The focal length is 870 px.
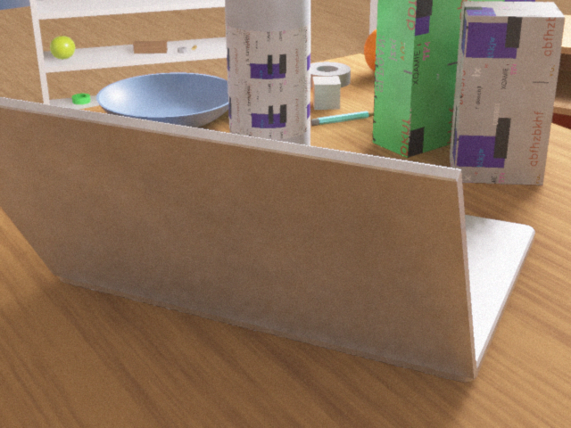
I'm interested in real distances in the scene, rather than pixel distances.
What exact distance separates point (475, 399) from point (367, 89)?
0.674m

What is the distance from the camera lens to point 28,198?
0.622 metres

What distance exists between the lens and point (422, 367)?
24.00 inches

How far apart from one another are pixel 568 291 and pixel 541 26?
269mm

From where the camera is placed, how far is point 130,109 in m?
1.099

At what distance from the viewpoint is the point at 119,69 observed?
161.28 inches

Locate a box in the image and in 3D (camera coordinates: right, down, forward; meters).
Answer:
(505,90), at (0.217, -0.122, 0.860)

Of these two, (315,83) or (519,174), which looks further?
(315,83)

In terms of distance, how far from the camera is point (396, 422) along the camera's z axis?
56.6 cm

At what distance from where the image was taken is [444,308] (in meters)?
0.530

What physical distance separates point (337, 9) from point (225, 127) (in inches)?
168.94

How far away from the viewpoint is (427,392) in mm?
593

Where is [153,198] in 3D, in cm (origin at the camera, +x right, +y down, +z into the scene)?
(-8.4, -1.0, 55.3)

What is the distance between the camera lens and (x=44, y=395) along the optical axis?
0.594m

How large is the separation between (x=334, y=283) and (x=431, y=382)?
111mm

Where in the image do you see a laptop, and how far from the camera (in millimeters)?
(263,234), 538 millimeters

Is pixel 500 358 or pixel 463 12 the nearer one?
pixel 500 358

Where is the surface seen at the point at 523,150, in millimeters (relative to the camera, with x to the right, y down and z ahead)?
(242, -65, 885)

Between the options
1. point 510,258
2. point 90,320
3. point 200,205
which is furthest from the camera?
point 510,258
